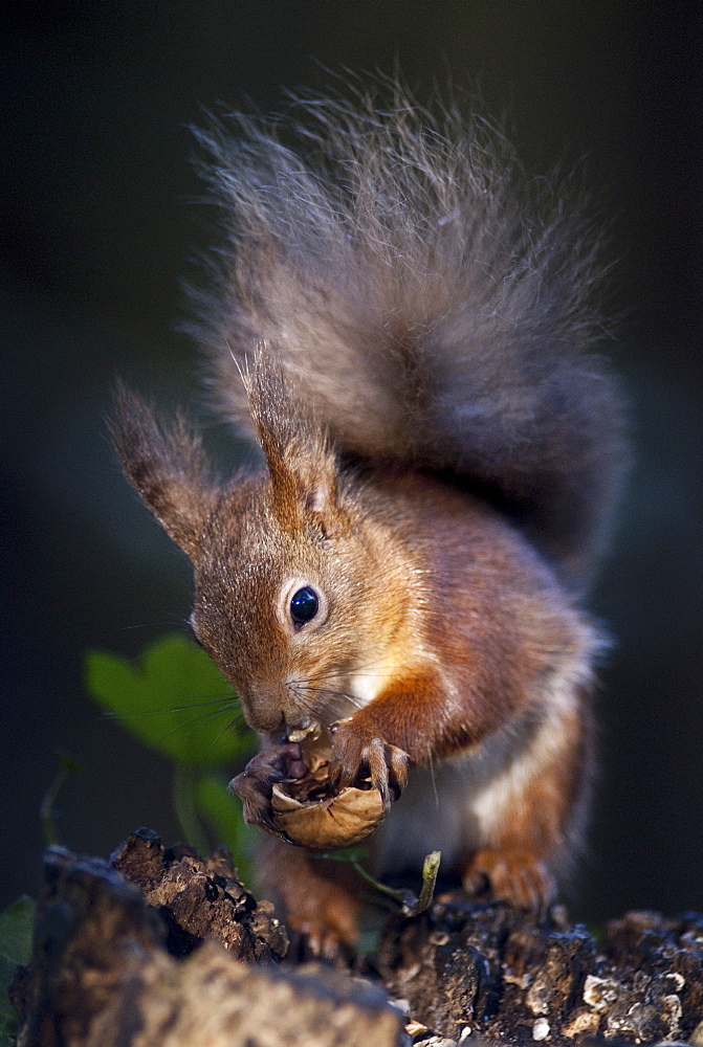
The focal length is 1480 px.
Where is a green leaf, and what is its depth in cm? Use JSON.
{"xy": [172, 700], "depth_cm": 45.6}
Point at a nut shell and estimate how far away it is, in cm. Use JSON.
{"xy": [328, 818], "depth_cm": 36.0}
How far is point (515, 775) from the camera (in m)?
0.454
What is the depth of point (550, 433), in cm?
45.5
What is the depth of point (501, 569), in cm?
43.3
